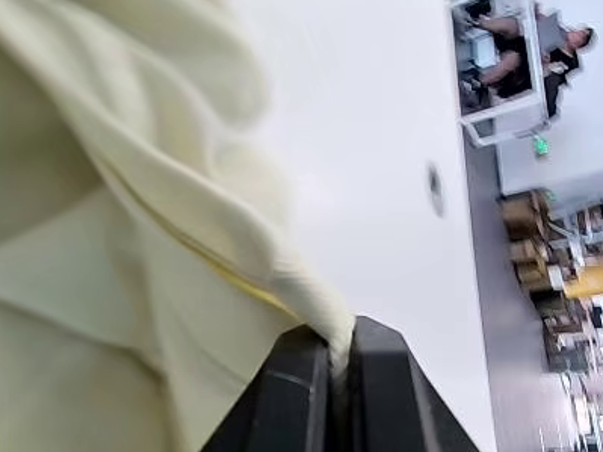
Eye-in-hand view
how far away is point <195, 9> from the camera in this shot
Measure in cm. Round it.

about 14 cm

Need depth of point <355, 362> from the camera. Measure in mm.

about 70 mm

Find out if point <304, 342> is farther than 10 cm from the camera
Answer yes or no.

no

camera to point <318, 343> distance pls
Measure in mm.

about 76 mm

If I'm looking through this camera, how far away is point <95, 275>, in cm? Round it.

about 12 cm

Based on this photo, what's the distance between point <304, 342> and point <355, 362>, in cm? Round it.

about 1 cm

